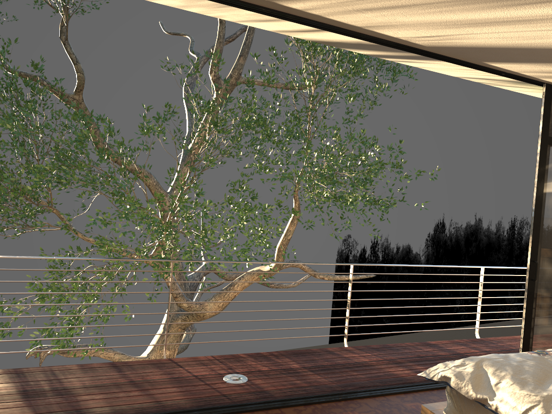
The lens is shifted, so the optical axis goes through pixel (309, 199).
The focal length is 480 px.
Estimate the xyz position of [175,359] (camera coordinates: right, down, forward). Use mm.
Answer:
(-1047, 1245, 3722)

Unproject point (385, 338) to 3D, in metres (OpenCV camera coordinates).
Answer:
(4.98, 9.07, 31.11)

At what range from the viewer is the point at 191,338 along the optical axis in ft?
48.3

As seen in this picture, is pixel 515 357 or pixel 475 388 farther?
pixel 515 357

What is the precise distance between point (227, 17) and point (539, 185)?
2.84m

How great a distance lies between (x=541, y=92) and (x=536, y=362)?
9.93 ft

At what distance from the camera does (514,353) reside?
2.67m

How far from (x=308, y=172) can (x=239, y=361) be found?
310cm

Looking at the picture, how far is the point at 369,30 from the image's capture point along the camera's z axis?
3082 millimetres

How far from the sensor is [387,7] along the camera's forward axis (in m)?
2.47

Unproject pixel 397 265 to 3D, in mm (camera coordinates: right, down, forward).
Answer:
(865, 644, 4678)

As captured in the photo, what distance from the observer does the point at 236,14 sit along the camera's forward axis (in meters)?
3.29

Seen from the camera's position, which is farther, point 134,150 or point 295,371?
point 134,150

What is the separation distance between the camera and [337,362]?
3972mm

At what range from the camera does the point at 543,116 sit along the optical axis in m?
3.97

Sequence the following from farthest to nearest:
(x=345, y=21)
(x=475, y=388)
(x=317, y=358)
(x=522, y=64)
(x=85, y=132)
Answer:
(x=85, y=132) > (x=317, y=358) > (x=522, y=64) > (x=345, y=21) > (x=475, y=388)

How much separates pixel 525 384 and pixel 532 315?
6.43ft

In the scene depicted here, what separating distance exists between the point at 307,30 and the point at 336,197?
3852 millimetres

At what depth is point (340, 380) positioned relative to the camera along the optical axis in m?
3.59

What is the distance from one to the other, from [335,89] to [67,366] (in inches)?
225

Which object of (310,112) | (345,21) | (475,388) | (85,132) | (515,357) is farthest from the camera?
(310,112)

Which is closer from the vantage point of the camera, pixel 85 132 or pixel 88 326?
pixel 88 326

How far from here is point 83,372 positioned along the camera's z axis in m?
3.32
